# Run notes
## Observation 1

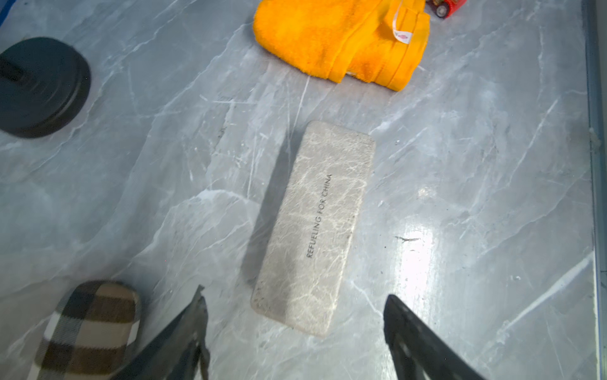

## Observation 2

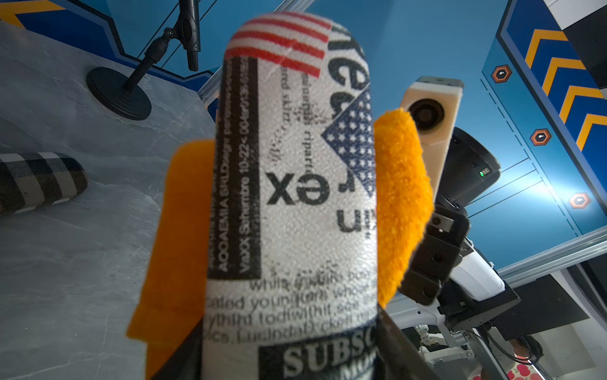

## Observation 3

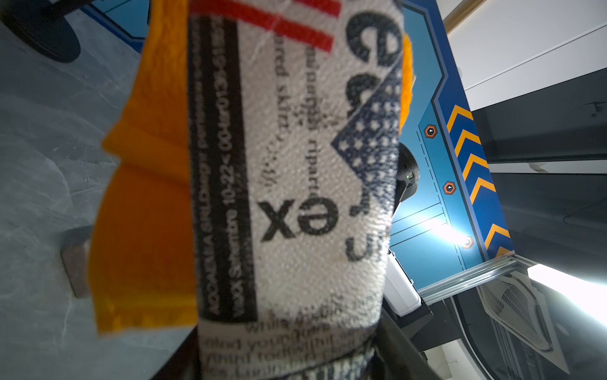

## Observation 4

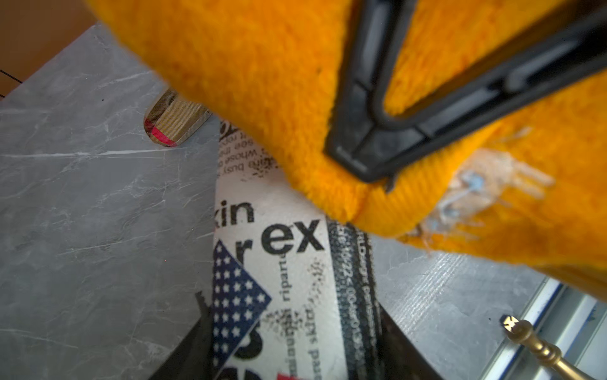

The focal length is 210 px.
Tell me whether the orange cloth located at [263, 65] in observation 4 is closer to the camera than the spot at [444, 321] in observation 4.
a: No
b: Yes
b
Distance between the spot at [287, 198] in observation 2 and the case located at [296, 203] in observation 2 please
3 millimetres.
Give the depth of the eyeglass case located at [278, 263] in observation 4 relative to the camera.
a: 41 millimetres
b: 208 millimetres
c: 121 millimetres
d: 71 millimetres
d
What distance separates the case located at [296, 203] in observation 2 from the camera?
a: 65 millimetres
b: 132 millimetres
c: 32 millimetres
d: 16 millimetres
a
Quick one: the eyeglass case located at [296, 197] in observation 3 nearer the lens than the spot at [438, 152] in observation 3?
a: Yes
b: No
a
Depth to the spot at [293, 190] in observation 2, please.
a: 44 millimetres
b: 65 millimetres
b
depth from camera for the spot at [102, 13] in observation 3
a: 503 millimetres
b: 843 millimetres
a
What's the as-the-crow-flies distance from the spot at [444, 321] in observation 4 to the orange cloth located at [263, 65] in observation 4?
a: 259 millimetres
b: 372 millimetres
a
